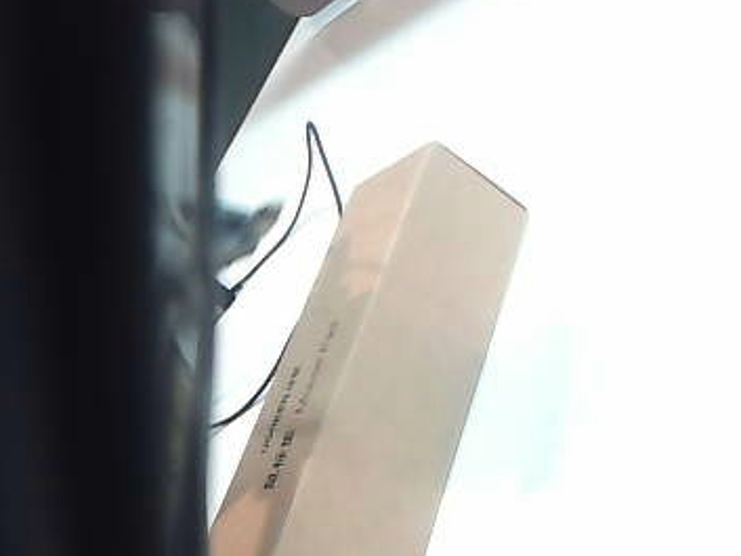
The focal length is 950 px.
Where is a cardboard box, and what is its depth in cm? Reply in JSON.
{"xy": [320, 536], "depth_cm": 38.2}
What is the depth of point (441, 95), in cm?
66.6
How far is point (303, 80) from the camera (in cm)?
100.3
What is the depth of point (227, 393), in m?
0.693
